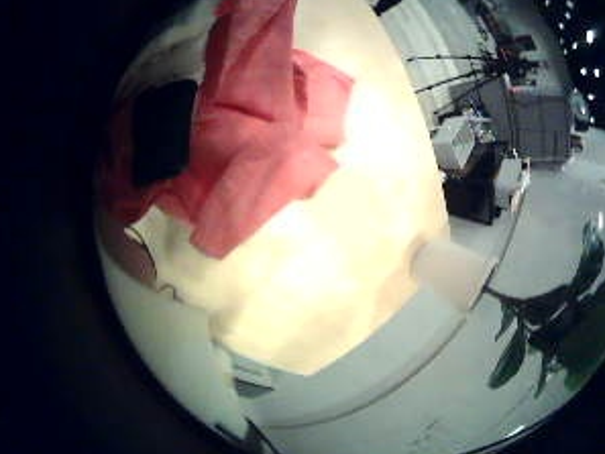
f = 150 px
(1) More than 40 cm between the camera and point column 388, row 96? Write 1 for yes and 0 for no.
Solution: 0
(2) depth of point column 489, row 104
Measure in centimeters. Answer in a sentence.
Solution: Looking through the camera, point column 489, row 104 is about 35.8 cm away.
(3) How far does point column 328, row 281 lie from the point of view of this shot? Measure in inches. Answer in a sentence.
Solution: Point column 328, row 281 is at a depth of 13.2 in.
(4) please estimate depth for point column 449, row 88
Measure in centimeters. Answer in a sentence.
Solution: The estimated depth of point column 449, row 88 from the camera is 70.3 cm.
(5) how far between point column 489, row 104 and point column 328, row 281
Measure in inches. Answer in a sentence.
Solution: The Euclidean distance from point column 489, row 104 to point column 328, row 281 measures 81.3 in.
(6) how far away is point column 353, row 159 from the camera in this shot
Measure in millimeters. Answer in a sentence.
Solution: Point column 353, row 159 sits 251 mm from the camera.
